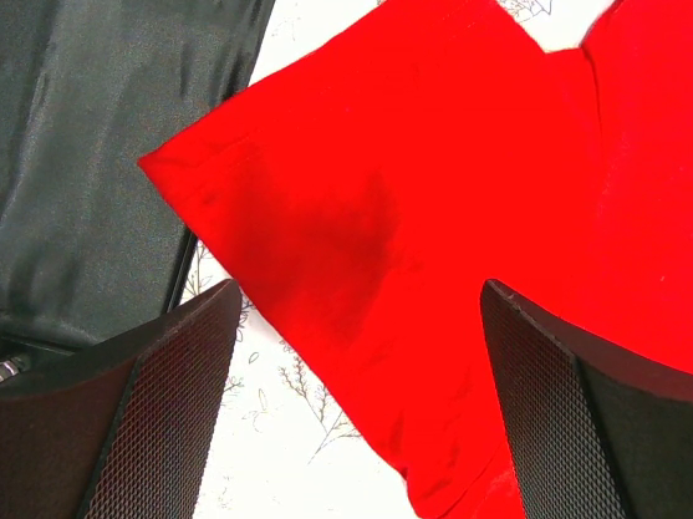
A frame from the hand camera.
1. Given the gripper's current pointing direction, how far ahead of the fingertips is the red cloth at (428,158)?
0.057m
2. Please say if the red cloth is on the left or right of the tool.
right
